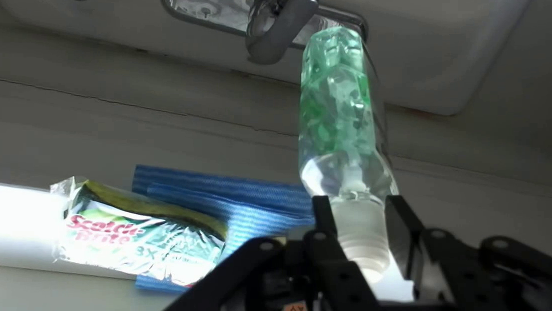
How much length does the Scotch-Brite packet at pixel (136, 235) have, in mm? Around 119 millimetres, longest side.
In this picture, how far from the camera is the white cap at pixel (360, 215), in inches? I'd estimate 6.6 inches.
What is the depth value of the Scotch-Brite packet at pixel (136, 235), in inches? That's 11.3 inches.
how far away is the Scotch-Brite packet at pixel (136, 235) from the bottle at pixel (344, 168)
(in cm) Roughly 18.9 centimetres.
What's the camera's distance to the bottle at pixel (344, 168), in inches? It's 7.0 inches away.
